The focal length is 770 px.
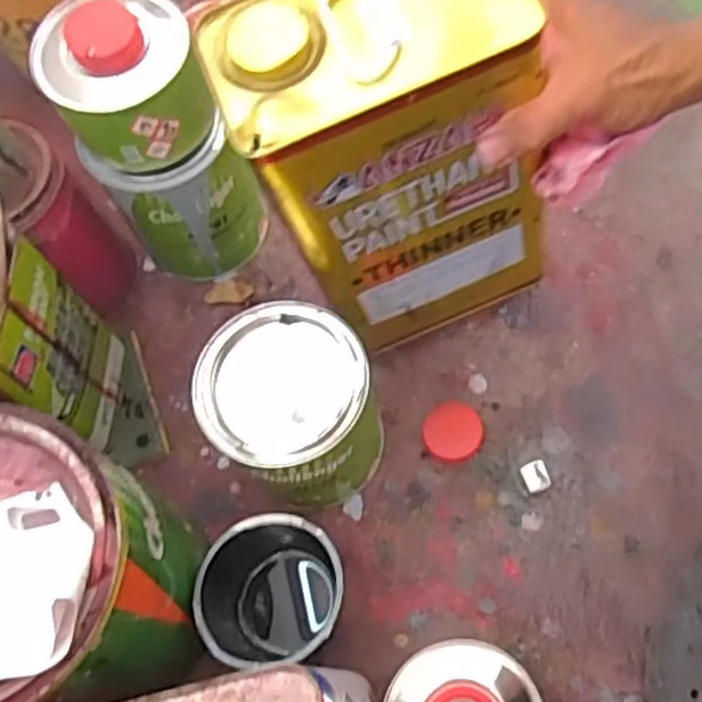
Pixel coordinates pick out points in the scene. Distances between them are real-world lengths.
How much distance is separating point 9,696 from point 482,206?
0.368m

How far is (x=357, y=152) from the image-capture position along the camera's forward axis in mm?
404

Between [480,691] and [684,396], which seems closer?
[480,691]

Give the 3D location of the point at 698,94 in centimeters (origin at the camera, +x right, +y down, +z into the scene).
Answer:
(20.1, -14.7, 43.4)

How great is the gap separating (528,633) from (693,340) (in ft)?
0.889

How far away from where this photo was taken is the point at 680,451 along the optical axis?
0.564 meters

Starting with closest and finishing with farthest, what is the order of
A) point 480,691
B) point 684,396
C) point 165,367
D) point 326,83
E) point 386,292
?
point 326,83 < point 480,691 < point 386,292 < point 684,396 < point 165,367

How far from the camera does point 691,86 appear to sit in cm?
42.7

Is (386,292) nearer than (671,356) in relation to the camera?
Yes

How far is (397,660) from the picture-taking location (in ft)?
1.708

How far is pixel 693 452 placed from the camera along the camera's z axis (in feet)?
1.843

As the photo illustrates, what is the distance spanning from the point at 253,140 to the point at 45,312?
0.705 ft

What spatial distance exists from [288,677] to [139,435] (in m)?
0.350

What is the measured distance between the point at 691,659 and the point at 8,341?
1.544 ft

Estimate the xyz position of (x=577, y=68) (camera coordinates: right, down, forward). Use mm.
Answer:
(126, -154, 422)

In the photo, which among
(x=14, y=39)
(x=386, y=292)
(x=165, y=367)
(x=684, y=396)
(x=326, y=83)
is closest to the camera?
(x=326, y=83)

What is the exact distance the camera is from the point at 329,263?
491mm

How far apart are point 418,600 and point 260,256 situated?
314mm

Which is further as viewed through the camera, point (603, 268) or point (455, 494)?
point (603, 268)

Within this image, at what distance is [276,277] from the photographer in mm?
669

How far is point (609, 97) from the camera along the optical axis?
42.2 centimetres

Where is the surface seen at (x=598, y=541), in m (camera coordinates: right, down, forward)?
(0.184, 0.142, 0.543)

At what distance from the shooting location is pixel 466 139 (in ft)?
1.392
